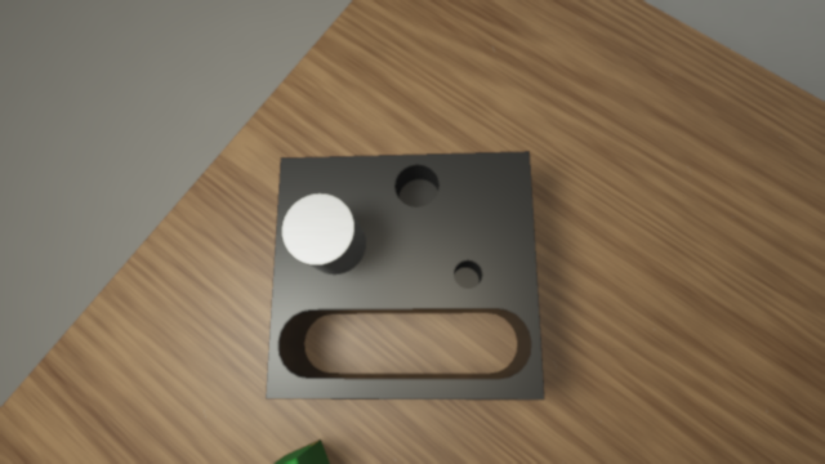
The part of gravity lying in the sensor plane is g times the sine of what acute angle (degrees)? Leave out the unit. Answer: 13
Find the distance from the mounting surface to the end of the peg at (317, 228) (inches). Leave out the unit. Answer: 1.6
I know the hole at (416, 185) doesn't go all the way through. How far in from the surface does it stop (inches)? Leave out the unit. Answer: 1.1
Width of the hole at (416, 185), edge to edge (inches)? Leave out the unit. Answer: 1.0
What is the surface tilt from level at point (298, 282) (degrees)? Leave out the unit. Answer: 0
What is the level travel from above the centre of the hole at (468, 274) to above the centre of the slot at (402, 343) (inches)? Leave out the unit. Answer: 2.1
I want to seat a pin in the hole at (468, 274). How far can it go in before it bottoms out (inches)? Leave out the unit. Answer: 1.2
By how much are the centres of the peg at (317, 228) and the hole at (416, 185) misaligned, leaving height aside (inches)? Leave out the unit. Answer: 2.3
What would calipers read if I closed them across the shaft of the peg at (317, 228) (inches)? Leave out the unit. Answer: 1.4
